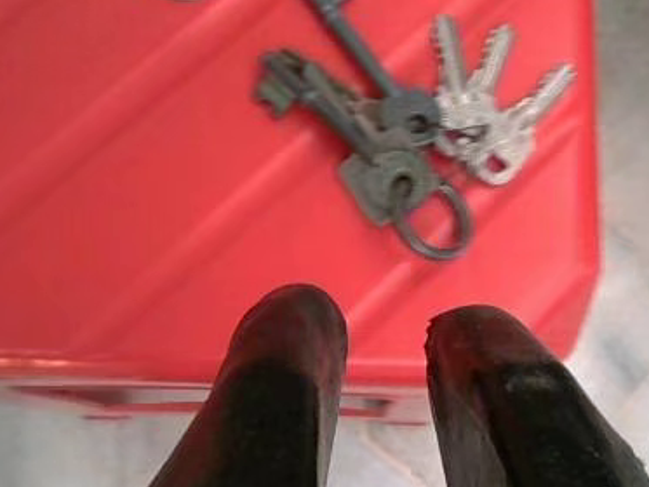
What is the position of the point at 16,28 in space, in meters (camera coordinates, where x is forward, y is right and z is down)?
(0.226, -0.096, -0.067)

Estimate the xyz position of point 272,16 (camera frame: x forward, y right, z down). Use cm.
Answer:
(22.8, -1.7, -7.2)

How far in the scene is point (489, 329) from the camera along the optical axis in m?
0.085

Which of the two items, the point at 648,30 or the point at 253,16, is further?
the point at 648,30

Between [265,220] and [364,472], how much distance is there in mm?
467

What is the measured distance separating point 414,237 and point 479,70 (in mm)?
60

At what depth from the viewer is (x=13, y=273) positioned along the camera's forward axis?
0.212 m

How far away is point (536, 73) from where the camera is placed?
8.93 inches

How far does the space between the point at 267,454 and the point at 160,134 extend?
17.4cm

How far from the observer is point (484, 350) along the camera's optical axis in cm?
7.8

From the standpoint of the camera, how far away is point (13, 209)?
21.6cm

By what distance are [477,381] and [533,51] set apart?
0.593ft

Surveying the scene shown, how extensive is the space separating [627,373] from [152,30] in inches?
22.98

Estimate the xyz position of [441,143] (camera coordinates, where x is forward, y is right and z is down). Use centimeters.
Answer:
(22.0, 3.6, -3.1)

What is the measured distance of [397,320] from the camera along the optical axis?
21.1 centimetres

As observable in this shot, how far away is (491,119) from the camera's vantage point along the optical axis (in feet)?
0.726

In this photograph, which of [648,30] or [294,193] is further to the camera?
[648,30]

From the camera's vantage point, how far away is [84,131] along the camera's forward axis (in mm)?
220

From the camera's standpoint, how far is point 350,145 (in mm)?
217

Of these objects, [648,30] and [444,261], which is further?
[648,30]

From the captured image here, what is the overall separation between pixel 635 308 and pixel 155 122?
1.903 feet
